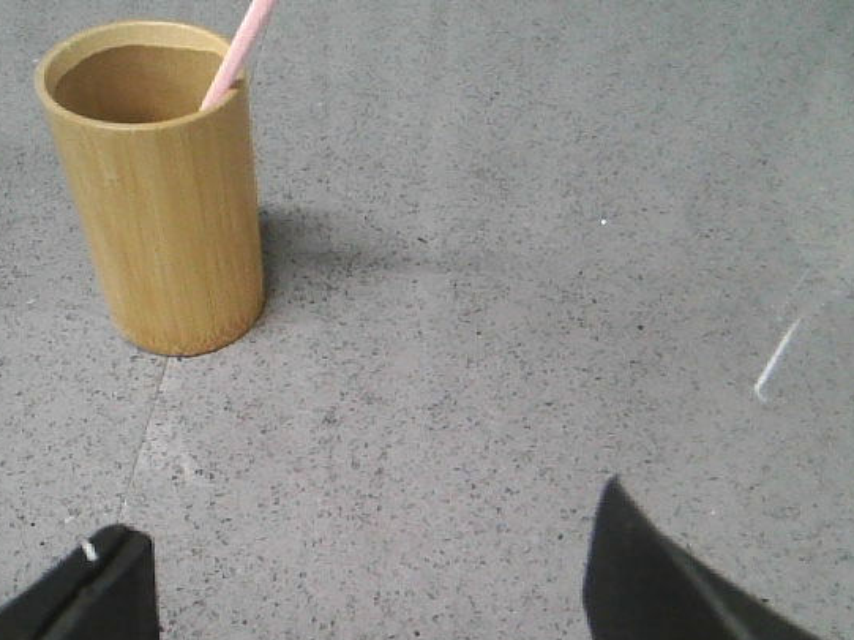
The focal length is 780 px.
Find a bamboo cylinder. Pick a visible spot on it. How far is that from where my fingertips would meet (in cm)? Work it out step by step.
Where the fingertips would meet: pixel (371, 574), depth: about 11.7 cm
Bamboo cylinder: pixel (158, 169), depth: about 30.1 cm
Ahead = object depth - fingertip depth = 30.1 - 11.7 = 18.4 cm
Right of the fingertips: about -7.7 cm
Down from the fingertips: about -10.6 cm
Total distance = sqrt(ahead^2 + right^2 + down^2) = sqrt(18.4^2 + (-7.7)^2 + (-10.6)^2) = 22.6 cm
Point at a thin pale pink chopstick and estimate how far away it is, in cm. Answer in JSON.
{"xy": [242, 35], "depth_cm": 28.7}
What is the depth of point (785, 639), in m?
0.078
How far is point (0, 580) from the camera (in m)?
0.314
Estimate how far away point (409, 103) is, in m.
0.532
